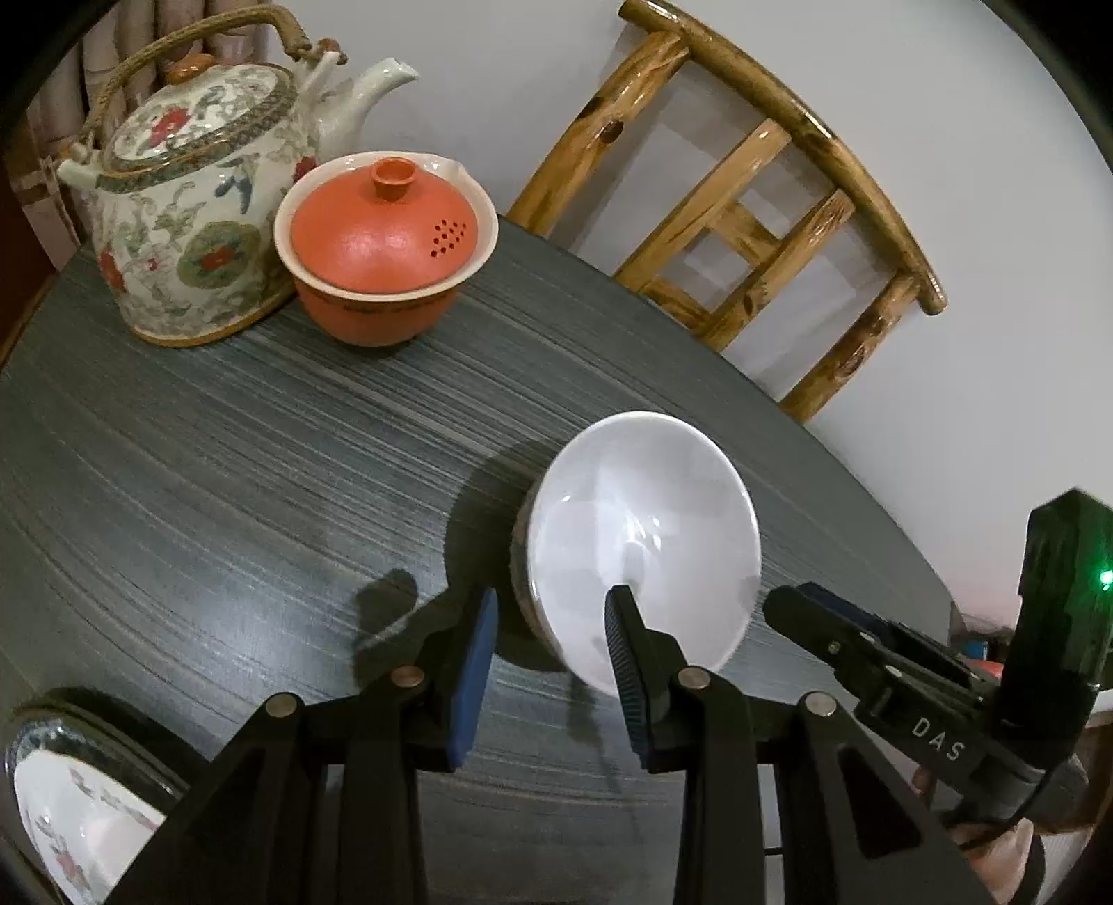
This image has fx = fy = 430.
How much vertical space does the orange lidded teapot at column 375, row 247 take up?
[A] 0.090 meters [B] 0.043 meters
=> [A] 0.090 meters
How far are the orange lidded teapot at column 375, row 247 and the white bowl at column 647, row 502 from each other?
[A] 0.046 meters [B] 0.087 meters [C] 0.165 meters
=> [C] 0.165 meters
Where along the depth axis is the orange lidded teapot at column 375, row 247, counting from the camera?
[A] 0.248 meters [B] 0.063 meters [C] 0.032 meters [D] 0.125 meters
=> [D] 0.125 meters
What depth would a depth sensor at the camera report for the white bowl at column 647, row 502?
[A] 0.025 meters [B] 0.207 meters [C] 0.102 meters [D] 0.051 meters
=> [B] 0.207 meters
